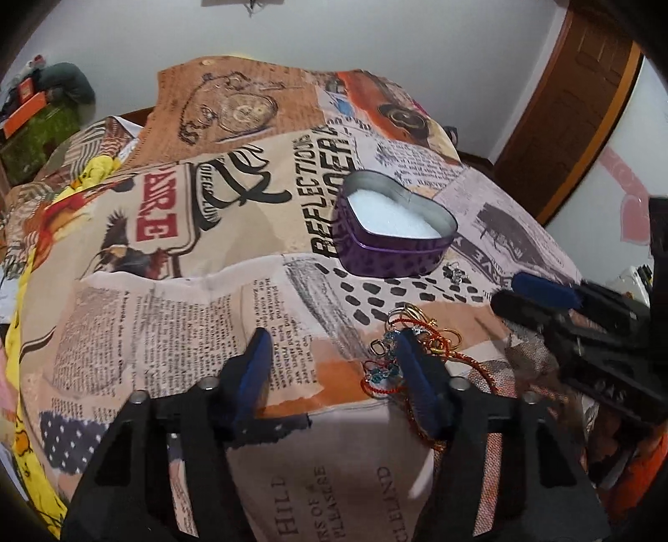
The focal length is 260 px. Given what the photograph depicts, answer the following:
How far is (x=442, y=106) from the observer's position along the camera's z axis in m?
1.41

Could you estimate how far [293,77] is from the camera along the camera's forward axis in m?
0.59

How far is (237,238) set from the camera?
179mm

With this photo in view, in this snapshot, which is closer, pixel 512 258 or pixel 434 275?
pixel 434 275

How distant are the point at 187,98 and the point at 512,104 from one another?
222.1 cm

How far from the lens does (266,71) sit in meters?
0.55

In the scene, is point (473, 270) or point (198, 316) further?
point (473, 270)

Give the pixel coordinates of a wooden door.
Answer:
[572,125]

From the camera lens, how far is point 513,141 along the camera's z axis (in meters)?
1.54

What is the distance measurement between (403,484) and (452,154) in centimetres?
74.2

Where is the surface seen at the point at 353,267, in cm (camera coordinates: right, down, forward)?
(1.3, 0.0, 17.0)

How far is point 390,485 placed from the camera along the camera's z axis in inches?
3.12

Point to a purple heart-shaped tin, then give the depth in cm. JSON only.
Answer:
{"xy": [388, 261], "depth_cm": 16.5}

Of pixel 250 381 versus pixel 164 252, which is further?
pixel 164 252

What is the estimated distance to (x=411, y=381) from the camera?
8.8 centimetres

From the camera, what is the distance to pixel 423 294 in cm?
17.0

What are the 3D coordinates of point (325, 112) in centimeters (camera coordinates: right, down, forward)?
(-1.8, -31.3, 44.7)

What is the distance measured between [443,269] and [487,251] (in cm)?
7.2

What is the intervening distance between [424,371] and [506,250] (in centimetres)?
22.4
